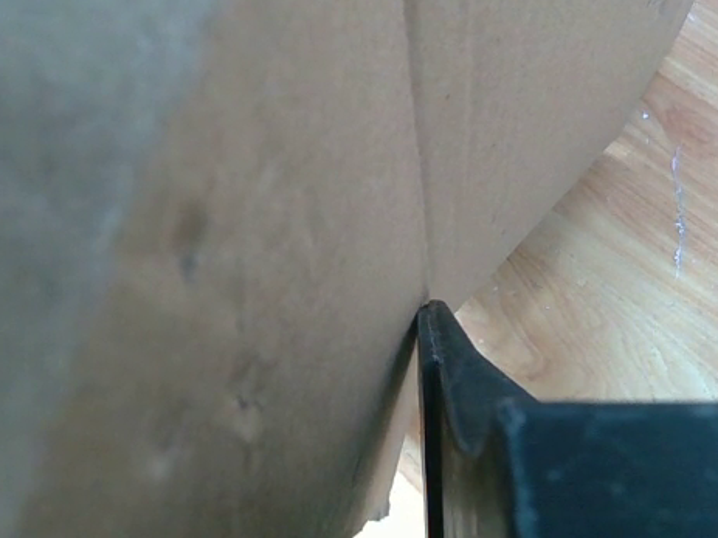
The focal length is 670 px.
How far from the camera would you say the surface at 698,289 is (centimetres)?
The camera is 20.7 centimetres from the surface at 698,289.
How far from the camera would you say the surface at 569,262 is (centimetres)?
The camera is 22.1 centimetres from the surface at 569,262.
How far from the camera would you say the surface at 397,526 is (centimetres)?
The camera is 22.6 centimetres from the surface at 397,526.
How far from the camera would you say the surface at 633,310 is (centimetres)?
The camera is 21.2 centimetres from the surface at 633,310.
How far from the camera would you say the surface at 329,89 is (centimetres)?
The camera is 6.5 centimetres from the surface at 329,89.
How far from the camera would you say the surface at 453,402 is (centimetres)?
The camera is 8.4 centimetres from the surface at 453,402.
